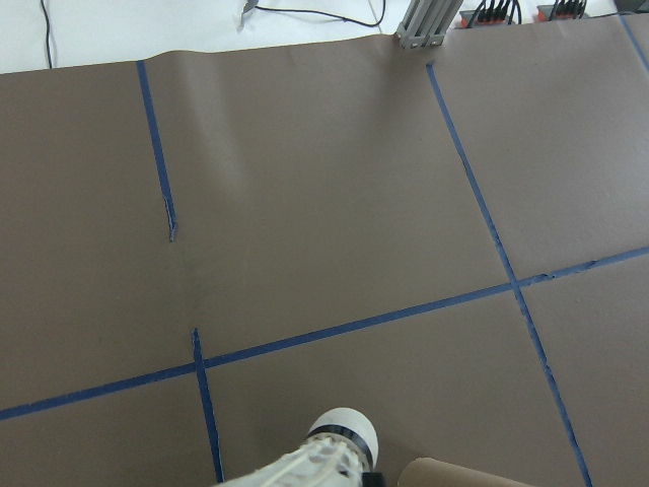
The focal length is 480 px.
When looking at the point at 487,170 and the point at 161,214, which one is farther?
the point at 487,170

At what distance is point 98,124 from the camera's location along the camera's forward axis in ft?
1.907

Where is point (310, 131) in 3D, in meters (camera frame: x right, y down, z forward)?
(-0.017, -0.158, 0.627)

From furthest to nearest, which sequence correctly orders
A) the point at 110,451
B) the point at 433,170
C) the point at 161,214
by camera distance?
1. the point at 433,170
2. the point at 161,214
3. the point at 110,451

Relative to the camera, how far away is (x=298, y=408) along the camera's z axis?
1.708 feet

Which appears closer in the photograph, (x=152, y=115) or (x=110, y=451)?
(x=110, y=451)

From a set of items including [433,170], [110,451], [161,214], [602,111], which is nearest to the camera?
[110,451]

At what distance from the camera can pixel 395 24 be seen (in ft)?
2.400

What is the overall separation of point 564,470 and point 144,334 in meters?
0.498

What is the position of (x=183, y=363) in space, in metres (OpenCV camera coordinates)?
(-0.152, 0.121, 0.515)

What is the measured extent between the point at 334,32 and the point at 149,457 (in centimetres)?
61.0

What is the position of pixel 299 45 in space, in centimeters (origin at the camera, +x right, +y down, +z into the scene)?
(-3.4, -28.8, 66.6)

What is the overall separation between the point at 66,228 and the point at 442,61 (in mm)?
552

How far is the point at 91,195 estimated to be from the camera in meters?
0.554

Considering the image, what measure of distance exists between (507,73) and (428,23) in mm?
146

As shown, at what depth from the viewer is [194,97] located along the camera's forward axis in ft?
2.014

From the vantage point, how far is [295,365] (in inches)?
21.02

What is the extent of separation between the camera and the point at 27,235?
528mm

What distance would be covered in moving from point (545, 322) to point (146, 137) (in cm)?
54.5

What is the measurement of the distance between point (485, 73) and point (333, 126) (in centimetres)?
25.5

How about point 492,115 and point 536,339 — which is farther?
point 492,115

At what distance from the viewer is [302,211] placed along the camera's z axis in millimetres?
591

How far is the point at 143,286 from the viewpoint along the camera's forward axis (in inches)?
20.97
